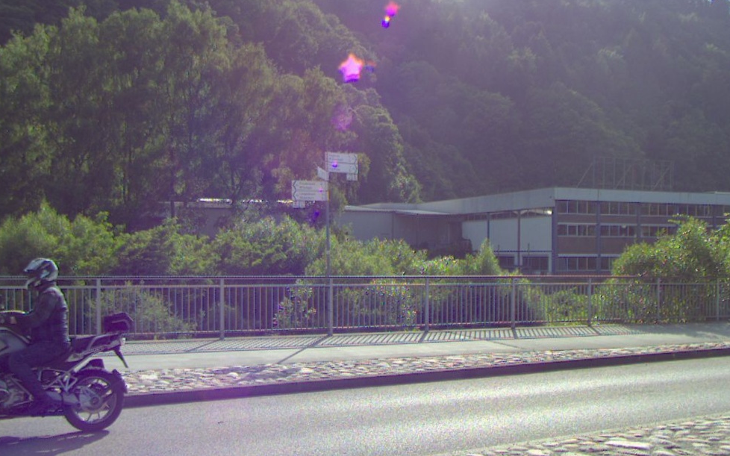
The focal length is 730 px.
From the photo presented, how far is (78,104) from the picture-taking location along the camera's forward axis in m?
66.0

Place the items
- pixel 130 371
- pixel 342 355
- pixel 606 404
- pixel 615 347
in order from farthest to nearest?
pixel 615 347 → pixel 342 355 → pixel 606 404 → pixel 130 371

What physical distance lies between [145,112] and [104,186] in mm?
7824

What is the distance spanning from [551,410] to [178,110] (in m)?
72.1

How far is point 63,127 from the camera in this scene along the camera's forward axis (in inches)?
2530

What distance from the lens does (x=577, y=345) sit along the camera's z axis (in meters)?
14.5

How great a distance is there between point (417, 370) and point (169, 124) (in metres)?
66.7

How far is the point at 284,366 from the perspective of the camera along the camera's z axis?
1077 centimetres

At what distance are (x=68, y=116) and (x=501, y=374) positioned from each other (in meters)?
64.5

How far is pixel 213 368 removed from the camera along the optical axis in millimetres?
10373

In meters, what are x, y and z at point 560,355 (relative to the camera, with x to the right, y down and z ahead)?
(3.34, 2.12, 12.98)

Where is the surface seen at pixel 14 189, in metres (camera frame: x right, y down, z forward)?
(-32.14, -3.48, 64.86)

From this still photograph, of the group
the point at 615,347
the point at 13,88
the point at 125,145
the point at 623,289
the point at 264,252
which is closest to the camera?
the point at 615,347

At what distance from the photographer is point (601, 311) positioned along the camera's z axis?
21146 millimetres

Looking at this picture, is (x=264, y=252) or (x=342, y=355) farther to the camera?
(x=264, y=252)

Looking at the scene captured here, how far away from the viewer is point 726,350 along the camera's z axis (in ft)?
51.1

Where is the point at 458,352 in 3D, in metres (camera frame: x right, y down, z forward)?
(1.61, 2.11, 13.00)

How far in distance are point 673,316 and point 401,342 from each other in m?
11.1

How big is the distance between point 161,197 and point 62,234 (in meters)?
29.7

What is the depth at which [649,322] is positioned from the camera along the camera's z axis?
19169mm

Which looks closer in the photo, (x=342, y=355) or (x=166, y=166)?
(x=342, y=355)

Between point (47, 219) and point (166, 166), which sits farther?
point (166, 166)

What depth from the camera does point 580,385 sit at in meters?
10.6
